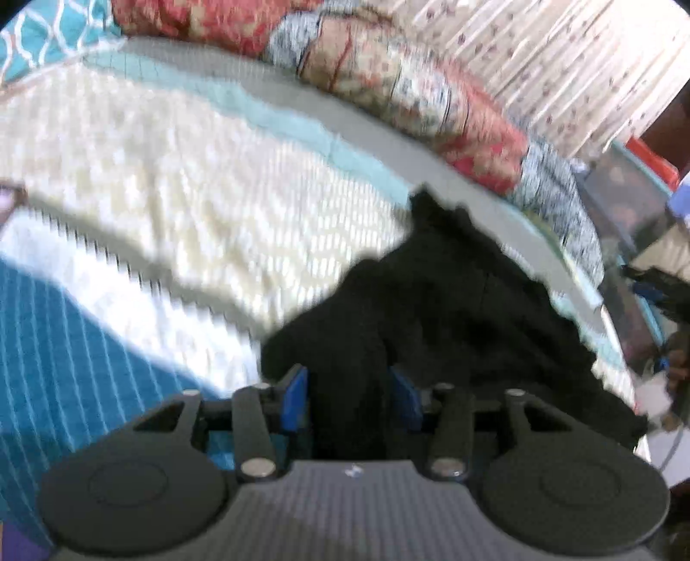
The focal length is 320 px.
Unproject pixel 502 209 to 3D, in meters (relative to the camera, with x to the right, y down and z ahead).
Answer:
(0.351, -0.202, 0.679)

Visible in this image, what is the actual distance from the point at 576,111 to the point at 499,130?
0.90m

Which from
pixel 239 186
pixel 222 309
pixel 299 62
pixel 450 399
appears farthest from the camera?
pixel 299 62

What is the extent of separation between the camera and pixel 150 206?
187mm

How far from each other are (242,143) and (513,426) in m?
0.34

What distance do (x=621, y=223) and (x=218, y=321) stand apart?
4.563 ft

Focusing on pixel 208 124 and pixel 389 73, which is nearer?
pixel 208 124

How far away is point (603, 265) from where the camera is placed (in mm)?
905

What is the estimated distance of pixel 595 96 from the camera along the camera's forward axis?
91.7 centimetres

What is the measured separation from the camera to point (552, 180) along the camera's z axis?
29.18 inches

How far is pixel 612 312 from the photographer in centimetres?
81.8

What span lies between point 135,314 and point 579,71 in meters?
1.62

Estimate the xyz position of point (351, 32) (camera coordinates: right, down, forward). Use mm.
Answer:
(-4, -585, 537)

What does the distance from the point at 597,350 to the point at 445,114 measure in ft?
1.97

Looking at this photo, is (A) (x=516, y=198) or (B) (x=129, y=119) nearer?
(B) (x=129, y=119)

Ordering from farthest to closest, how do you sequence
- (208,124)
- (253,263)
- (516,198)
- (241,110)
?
(516,198) > (241,110) > (208,124) > (253,263)

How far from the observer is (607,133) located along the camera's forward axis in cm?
102.8

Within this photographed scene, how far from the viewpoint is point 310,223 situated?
28.4 cm

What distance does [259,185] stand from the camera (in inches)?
10.52

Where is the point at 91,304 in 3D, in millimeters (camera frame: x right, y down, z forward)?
(-143, 5, 133)

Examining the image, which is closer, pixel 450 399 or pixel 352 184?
pixel 450 399

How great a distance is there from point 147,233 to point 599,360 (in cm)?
75.3

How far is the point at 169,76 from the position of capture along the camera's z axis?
31.6 centimetres
